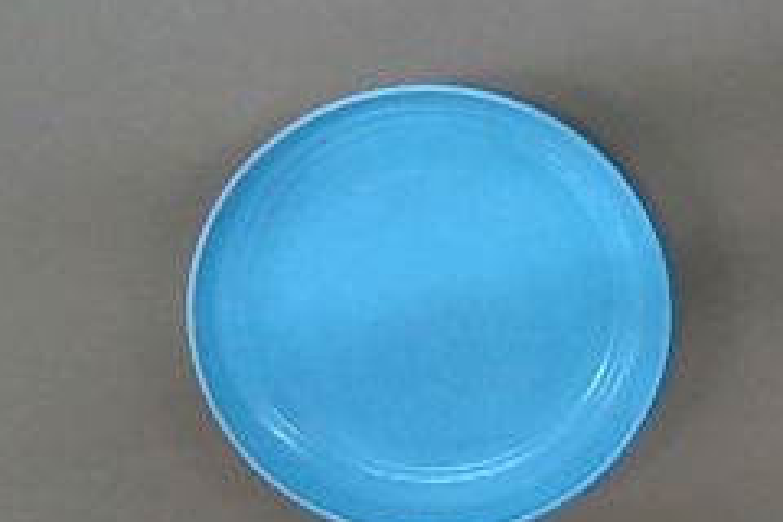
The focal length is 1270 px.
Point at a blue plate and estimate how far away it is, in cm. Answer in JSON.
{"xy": [429, 291], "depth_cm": 53.5}
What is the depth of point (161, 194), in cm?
52.5
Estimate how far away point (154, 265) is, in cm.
53.3
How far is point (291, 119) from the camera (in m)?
0.521
